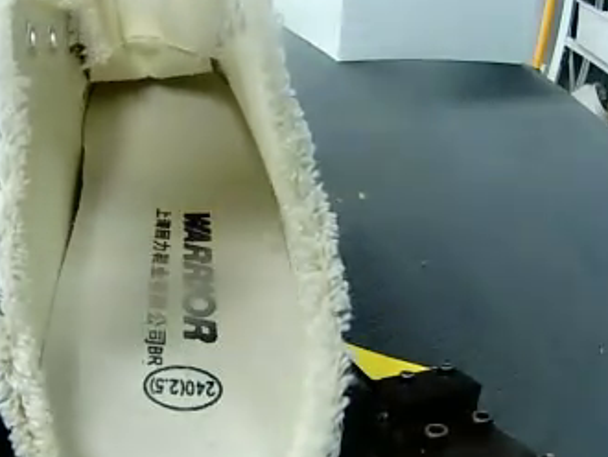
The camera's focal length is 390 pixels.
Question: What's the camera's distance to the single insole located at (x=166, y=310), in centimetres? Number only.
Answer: 9.2

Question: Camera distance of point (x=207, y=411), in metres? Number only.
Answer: 0.075

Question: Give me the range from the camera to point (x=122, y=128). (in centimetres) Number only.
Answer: 13.1

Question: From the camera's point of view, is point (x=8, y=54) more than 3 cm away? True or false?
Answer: True

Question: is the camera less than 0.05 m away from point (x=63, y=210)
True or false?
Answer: False

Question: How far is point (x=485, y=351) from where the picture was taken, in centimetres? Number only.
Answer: 13.2

